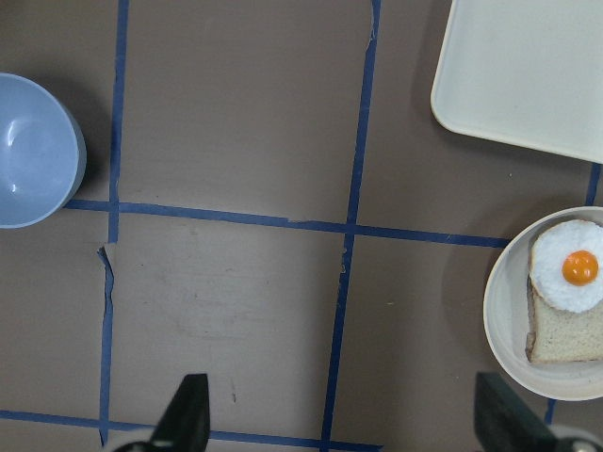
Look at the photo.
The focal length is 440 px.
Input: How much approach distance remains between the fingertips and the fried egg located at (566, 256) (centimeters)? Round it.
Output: 26
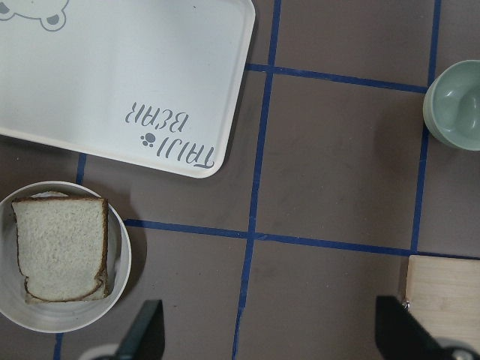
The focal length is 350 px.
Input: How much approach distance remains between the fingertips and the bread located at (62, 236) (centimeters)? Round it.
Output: 29
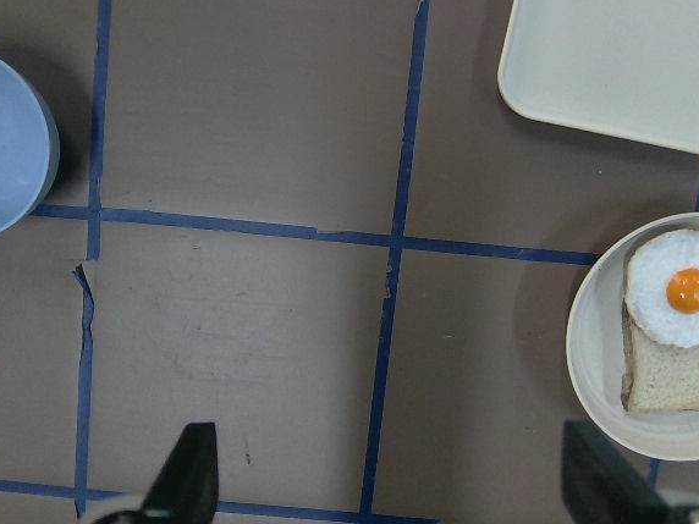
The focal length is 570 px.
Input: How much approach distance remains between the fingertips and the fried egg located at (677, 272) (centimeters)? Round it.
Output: 27
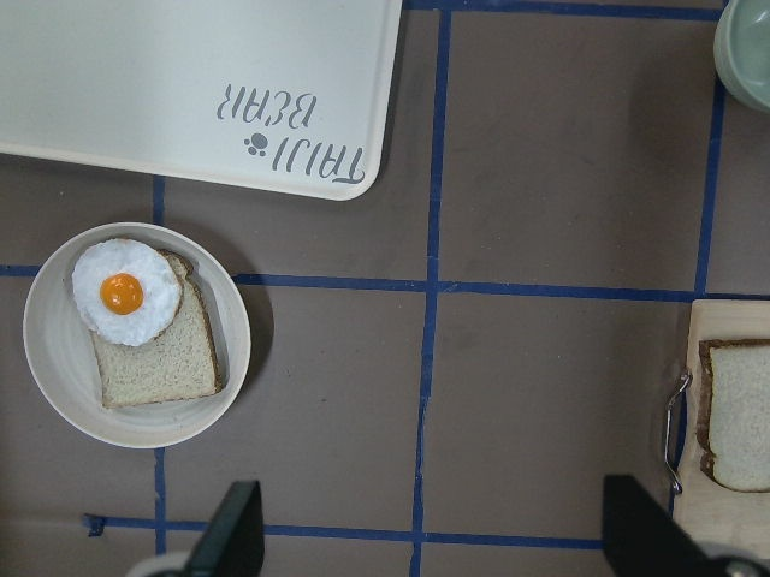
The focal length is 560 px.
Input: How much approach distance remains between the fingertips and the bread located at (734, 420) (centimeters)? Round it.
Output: 32
